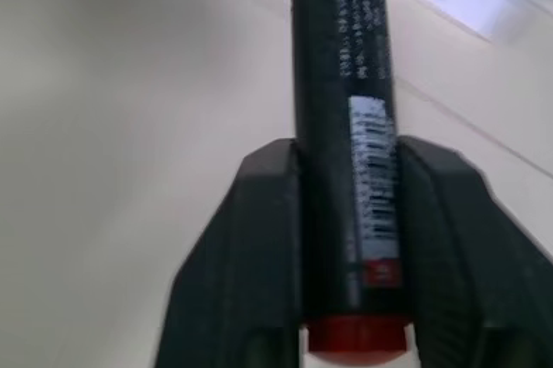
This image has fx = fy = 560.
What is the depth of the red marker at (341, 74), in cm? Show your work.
Physical span ≈ 1.6 cm
Opposite edges: (293, 77), (391, 72)
Span in pixels = √((391 - 293)² + (77 - 72)²) = 98 px
Depth = focal length × physical span / span in pixels = 560 × 1.6 / 98 = 9.1 cm
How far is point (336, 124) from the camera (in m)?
0.09
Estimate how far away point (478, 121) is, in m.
0.26
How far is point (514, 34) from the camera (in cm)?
32.1
